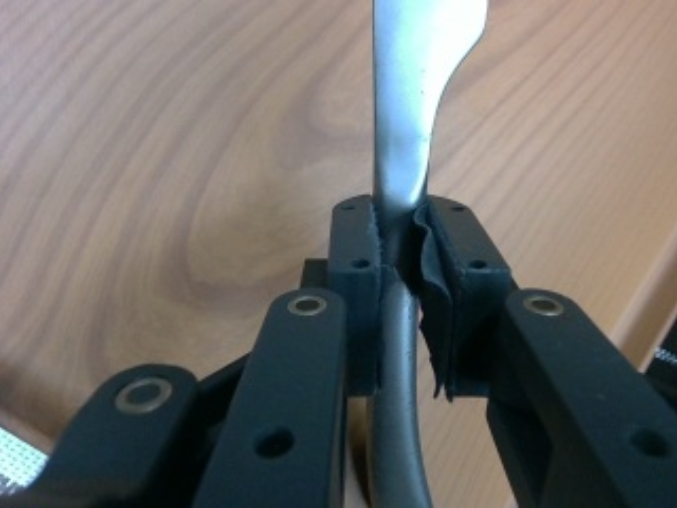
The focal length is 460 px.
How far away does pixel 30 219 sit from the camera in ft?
0.37

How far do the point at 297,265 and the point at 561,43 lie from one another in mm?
130

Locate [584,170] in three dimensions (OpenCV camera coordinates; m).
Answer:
(0.095, -0.032, 0.171)

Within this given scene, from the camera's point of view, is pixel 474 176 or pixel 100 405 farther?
pixel 474 176

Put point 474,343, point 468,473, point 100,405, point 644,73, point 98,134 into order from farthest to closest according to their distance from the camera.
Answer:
1. point 644,73
2. point 468,473
3. point 98,134
4. point 474,343
5. point 100,405

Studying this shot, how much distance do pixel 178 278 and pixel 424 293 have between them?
0.225 feet

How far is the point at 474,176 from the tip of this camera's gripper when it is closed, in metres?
0.06

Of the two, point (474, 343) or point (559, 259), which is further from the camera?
point (559, 259)

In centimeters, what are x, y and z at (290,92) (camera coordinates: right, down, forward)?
(-1.3, -4.7, 13.3)

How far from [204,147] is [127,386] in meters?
0.08

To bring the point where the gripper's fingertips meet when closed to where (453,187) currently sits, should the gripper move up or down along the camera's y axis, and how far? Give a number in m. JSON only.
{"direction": "up", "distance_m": 0.024}

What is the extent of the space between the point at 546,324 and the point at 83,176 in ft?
0.36

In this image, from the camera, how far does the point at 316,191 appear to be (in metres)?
0.14

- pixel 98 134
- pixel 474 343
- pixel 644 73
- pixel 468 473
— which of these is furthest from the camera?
pixel 644 73

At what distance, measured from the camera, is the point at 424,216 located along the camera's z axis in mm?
103

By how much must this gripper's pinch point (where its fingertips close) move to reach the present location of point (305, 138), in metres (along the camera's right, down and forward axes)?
(-0.026, -0.036, 0.024)

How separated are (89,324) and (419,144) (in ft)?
0.30

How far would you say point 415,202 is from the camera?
0.10 meters

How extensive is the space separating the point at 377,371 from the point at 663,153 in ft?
0.57

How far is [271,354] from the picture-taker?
2.55 inches

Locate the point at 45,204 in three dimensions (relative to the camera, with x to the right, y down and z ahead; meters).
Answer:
(-0.070, -0.012, 0.114)

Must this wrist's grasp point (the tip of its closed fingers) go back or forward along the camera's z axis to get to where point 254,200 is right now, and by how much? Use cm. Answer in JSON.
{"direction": "forward", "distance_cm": 2.0}

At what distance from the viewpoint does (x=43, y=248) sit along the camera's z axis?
114 millimetres

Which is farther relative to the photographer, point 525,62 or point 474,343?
point 525,62

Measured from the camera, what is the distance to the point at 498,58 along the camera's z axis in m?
0.16

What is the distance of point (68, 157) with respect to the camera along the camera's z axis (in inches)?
4.54

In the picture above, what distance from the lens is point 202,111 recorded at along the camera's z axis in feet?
0.41
